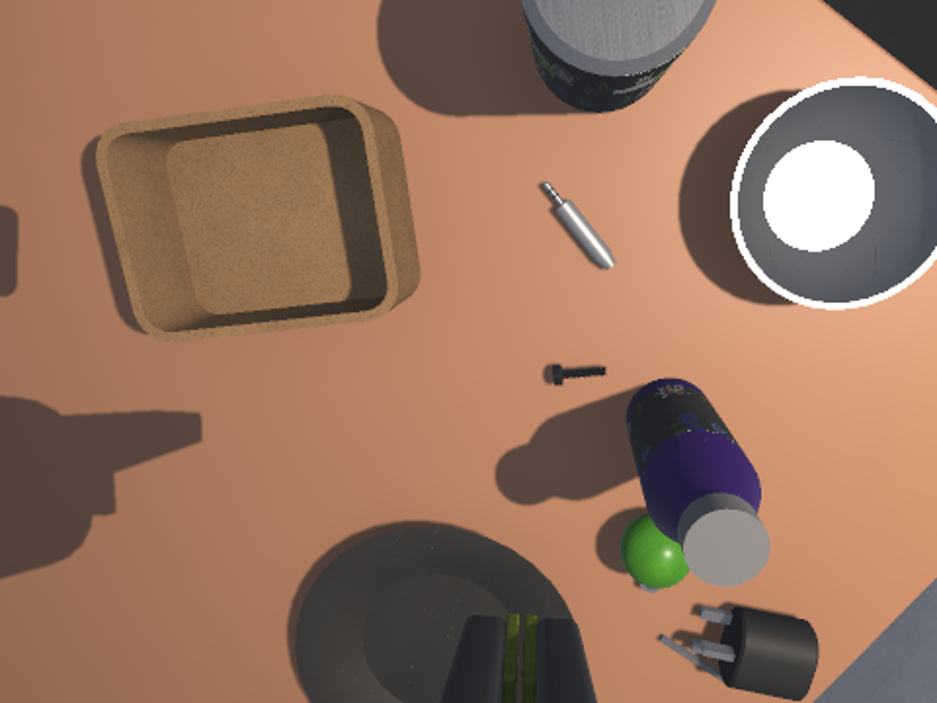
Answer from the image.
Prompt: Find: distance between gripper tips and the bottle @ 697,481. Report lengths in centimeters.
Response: Close to 15.9 cm.

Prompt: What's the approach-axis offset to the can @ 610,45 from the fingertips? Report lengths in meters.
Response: 0.130 m.

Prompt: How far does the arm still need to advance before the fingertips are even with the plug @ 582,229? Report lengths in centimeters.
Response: Approximately 24.6 cm.

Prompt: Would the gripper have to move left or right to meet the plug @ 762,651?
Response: Right, judging by the image.

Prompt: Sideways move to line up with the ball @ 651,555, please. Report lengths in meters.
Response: Roughly 0.062 m right for the ball @ 651,555.

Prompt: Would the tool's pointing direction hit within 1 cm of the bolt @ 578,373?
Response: No

